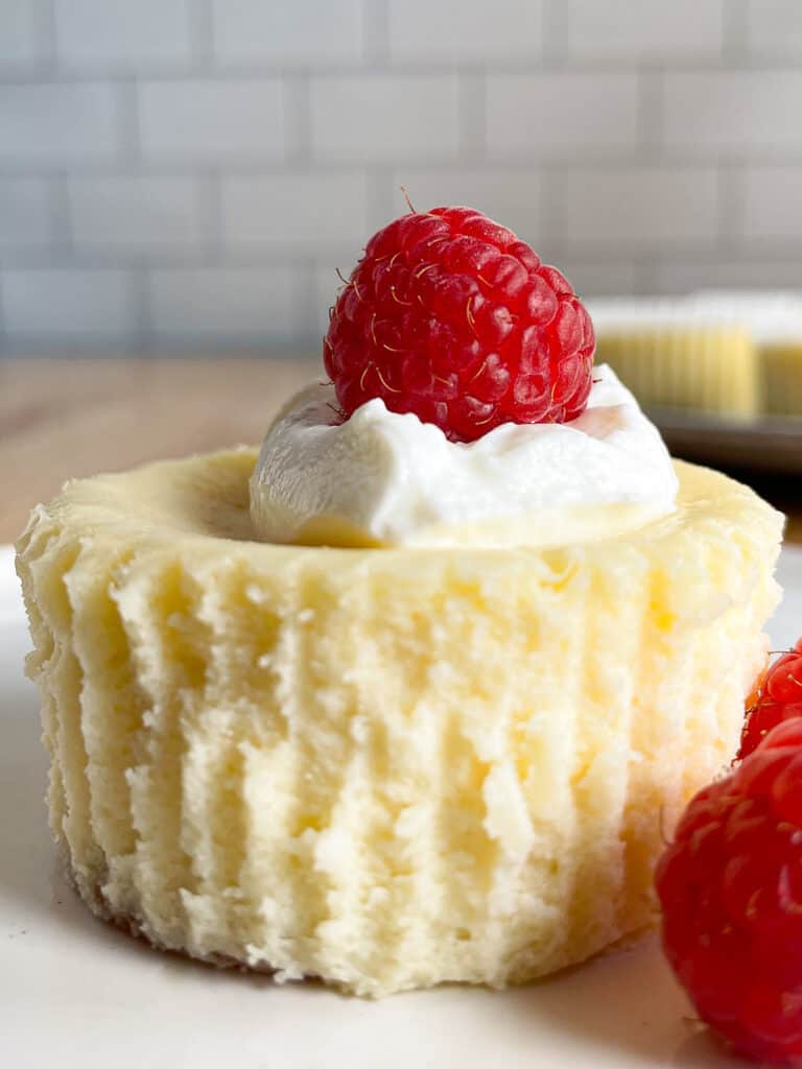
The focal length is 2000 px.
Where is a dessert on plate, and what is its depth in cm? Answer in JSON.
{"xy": [402, 647], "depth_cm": 16.2}
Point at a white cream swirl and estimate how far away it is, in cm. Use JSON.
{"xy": [458, 478], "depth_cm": 16.9}
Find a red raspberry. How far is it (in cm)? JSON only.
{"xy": [460, 327], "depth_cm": 17.6}
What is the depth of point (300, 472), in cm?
17.6
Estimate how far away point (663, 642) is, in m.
0.170
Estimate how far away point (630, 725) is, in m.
0.172
